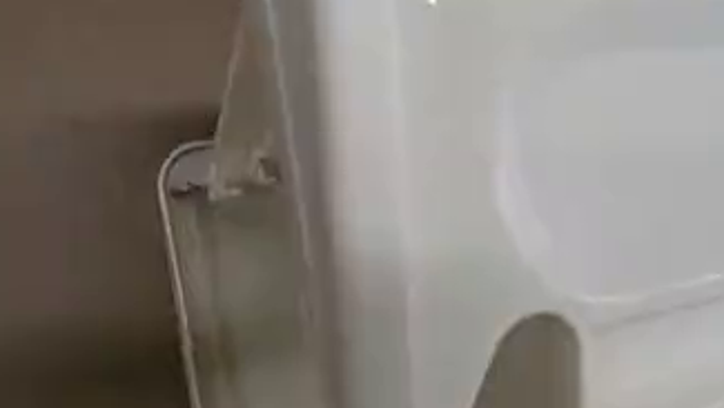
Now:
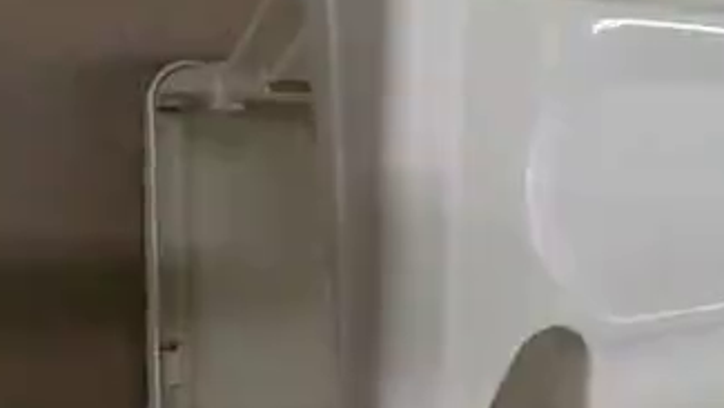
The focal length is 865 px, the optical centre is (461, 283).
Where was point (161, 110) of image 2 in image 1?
[174, 196]
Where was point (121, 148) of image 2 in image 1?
[140, 236]
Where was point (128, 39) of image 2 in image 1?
[131, 128]
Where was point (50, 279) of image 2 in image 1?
[89, 375]
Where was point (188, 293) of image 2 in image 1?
[226, 368]
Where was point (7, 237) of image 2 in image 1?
[42, 340]
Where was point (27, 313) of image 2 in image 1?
out of view
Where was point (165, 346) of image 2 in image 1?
out of view
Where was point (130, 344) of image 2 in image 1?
out of view
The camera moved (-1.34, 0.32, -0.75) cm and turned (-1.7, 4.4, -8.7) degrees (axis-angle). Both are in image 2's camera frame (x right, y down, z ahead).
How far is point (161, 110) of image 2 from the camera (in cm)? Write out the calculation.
In image 1: (174, 196)
Lens distortion: small
Without the rotation = (174, 196) rotated by (1.7, -4.4, 8.7) degrees = (116, 118)
Disparity in x = 116 - 161 = -45 px
Pixels from centre = 116 - 461 = -345 px
Depth = (focal length * move right - pixels from centre * move ahead) / disparity = (865 * (-1.34) - (-345) * (-0.75)) / (-45) = (-1159.1 - 258.75) / (-45) = -1417.85 / (-45) = 31.5 cm
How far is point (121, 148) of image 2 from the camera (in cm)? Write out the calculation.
In image 1: (140, 236)
Lens distortion: small
Without the rotation = (140, 236) rotated by (1.7, -4.4, 8.7) degrees = (75, 153)
Disparity in x = 75 - 121 = -46 px
Pixels from centre = 75 - 461 = -386 px
Depth = (focal length * move right - pixels from centre * move ahead) / disparity = (865 * (-1.34) - (-386) * (-0.75)) / (-46) = (-1159.1 - 289.5) / (-46) = -1448.6 / (-46) = 31.5 cm
